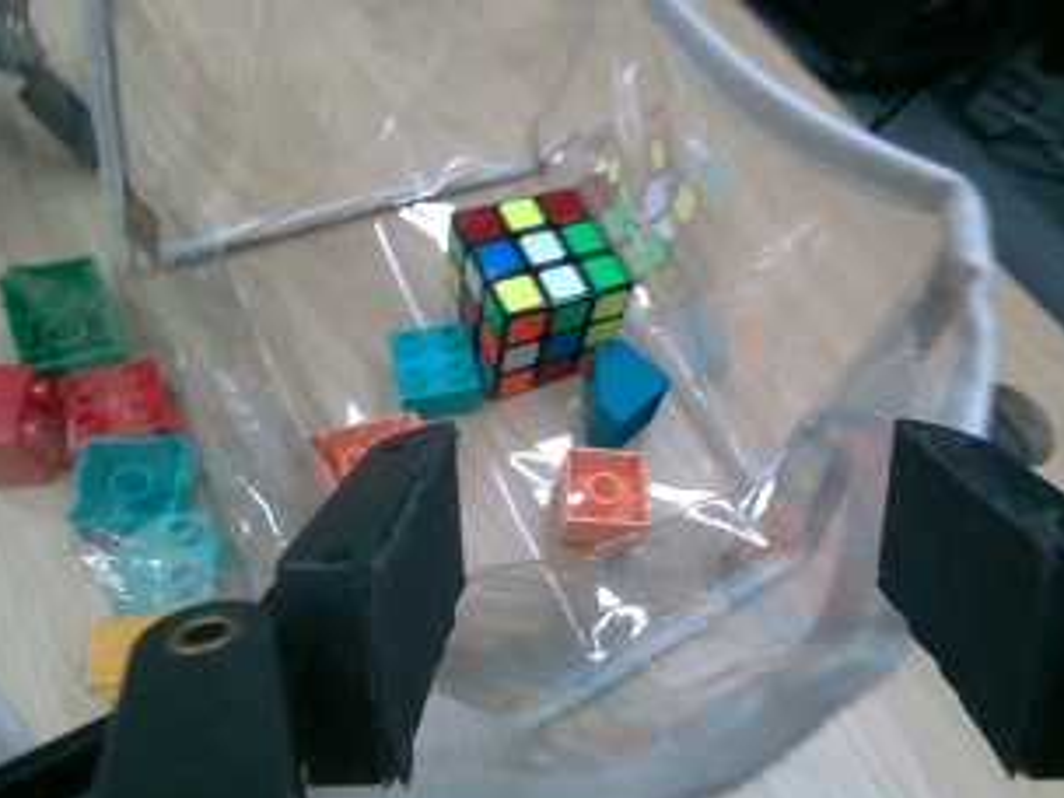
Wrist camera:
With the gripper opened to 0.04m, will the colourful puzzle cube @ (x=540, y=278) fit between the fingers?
Nope

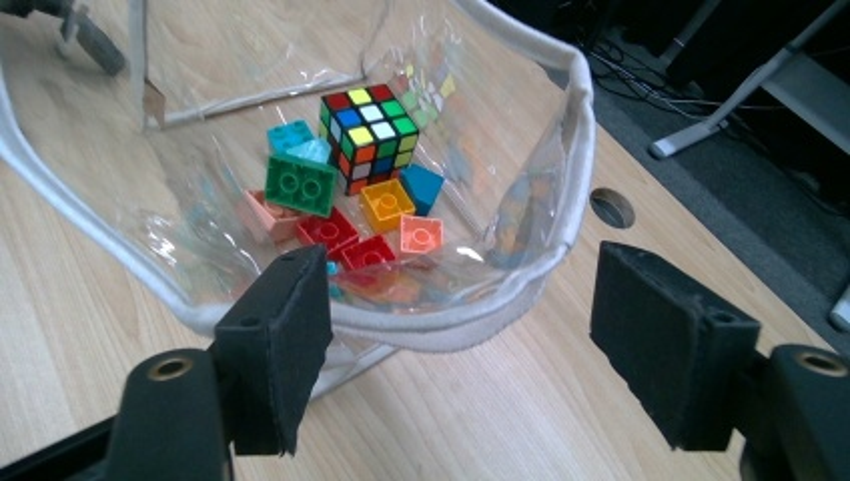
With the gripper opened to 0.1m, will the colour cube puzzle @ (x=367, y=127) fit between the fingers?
Yep

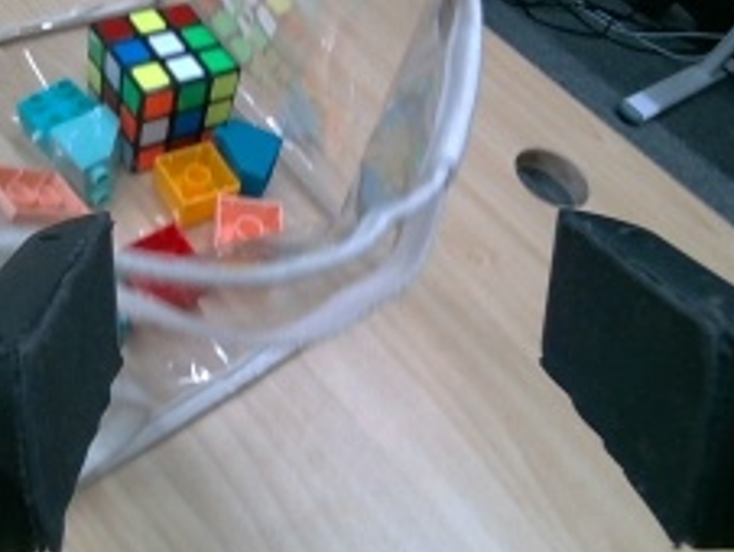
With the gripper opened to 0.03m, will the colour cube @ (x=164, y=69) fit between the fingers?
Nope

